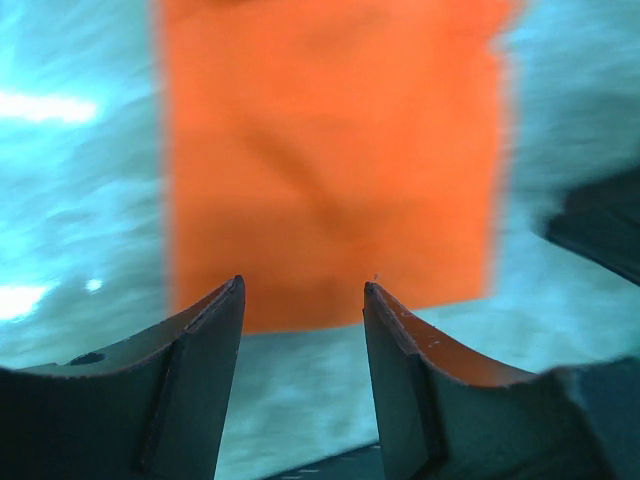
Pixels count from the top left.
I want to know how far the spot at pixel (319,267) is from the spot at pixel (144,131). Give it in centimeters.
About 10.3 cm

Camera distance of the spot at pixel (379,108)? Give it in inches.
About 8.1 in

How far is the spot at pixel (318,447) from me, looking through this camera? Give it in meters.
About 0.235 m

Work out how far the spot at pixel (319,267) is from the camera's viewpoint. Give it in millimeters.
About 201 mm

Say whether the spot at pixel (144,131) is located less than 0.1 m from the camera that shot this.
No

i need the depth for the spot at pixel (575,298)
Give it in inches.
About 13.0 in

